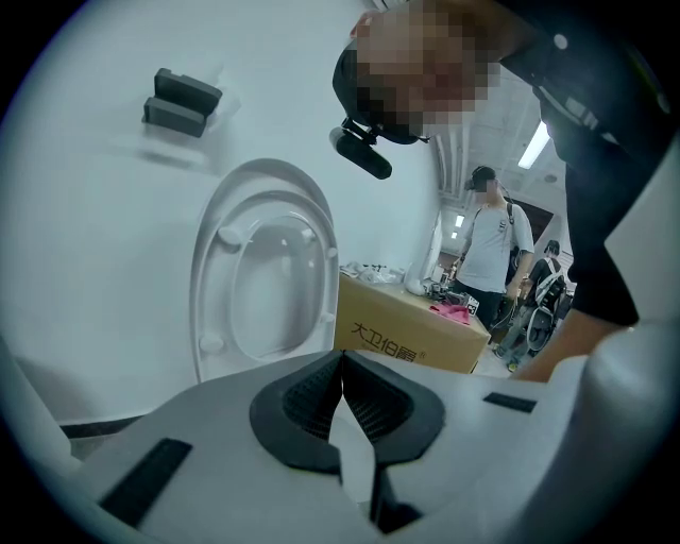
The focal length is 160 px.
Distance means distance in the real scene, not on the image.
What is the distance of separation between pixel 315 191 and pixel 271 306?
1.146 feet

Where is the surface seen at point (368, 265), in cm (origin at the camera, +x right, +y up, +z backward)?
(19.7, 4.9, -118.3)

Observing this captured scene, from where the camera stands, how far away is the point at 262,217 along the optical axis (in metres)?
0.29

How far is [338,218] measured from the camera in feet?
2.66

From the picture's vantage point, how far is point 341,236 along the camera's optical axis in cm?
87.3

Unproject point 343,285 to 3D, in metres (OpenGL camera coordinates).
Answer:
(0.011, -0.080, -0.925)

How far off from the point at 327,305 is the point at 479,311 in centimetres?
115.1

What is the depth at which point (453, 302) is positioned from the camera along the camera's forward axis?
90.4 cm

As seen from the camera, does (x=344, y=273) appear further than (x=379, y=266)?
No

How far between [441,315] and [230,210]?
0.84 meters

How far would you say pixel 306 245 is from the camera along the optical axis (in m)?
0.42

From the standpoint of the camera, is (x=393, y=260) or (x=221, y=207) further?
(x=393, y=260)

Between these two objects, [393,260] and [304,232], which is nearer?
[304,232]

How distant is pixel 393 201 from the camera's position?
4.018ft

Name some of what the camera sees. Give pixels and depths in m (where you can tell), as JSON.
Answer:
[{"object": "person standing", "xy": [491, 251]}, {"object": "box", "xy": [408, 336], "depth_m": 0.709}, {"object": "raised toilet seat", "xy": [267, 276], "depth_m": 0.373}]

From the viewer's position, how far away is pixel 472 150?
1.64 metres

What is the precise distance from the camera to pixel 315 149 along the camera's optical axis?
21.72 inches

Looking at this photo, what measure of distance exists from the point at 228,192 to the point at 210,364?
347mm
